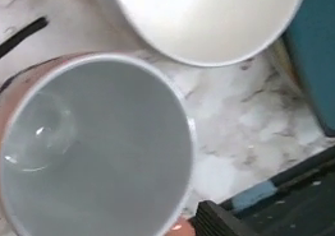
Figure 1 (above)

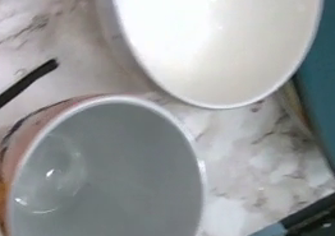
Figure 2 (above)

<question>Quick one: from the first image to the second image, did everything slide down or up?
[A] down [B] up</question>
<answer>A</answer>
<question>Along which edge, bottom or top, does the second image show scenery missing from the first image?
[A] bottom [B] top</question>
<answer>B</answer>
